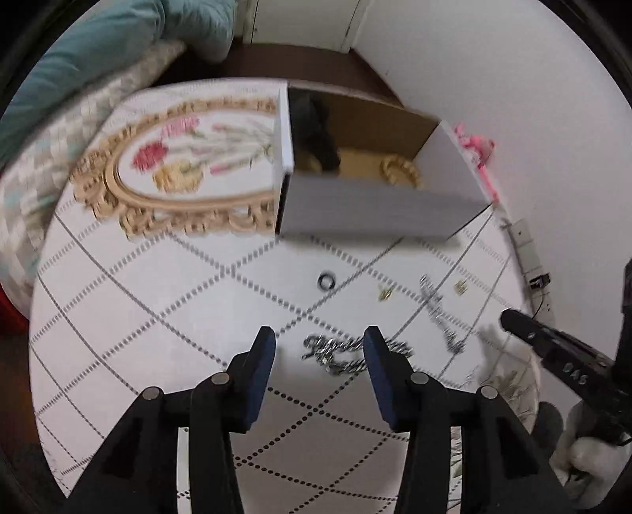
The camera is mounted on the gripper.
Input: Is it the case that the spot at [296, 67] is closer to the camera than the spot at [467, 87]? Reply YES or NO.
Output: NO
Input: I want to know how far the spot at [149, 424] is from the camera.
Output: Approximately 49 mm
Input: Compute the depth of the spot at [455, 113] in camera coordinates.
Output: Approximately 760 mm
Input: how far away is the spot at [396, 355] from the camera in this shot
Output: Approximately 92 mm
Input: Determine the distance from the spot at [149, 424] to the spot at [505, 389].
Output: Approximately 302 mm
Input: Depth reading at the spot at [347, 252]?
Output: Approximately 196 mm
